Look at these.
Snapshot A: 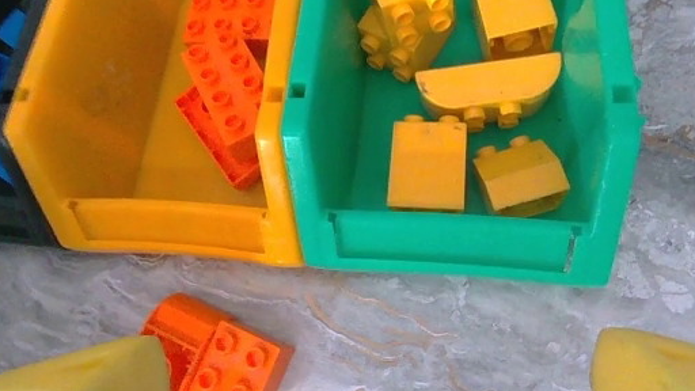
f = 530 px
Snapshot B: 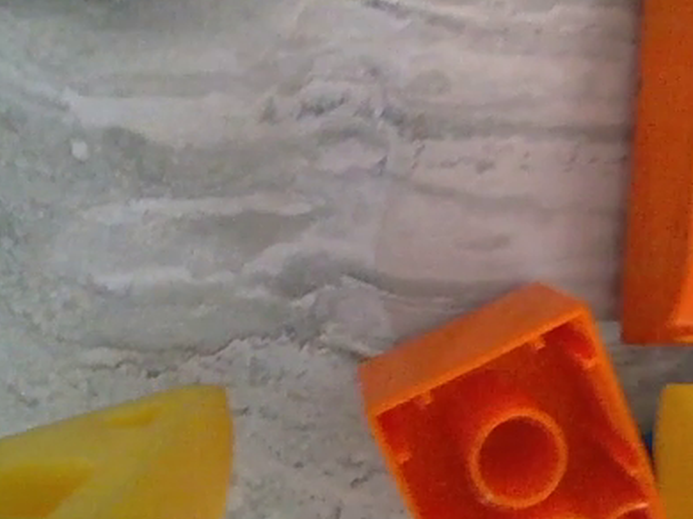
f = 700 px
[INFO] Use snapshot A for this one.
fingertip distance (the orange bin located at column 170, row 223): 164 mm
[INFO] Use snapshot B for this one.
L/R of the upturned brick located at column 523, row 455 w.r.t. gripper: right
